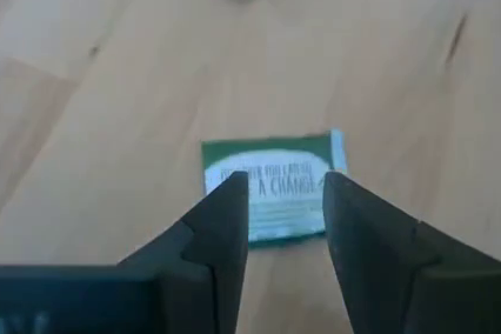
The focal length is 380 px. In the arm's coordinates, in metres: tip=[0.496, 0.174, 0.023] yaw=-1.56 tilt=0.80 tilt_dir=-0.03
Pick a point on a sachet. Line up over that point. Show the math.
Sachet: pixel (272, 189)
Spot straight below the gripper: (276, 219)
Error right in the image ~ -0.001 m
Error up in the image ~ 0.011 m
Image right, in the arm's axes = (cos(yaw), sin(yaw)) = (cos(-1.56), sin(-1.56)) = (0.011, -1.000)
Image up, in the arm's axes = (-sin(yaw), cos(yaw)) = (1.000, 0.011)
Move = error right * image right + error up * image up = -0.001 * (0.011, -1.000) + 0.011 * (1.000, 0.011) = (0.011, 0.001) m
Target = tip + move = (0.496, 0.174) + (0.011, 0.001) = (0.507, 0.175) m
Distance to move = sqrt(0.011**2 + 0.001**2) = 0.011 m
Lined up already (within 0.02 m)? 0.011 < 0.02, so yes
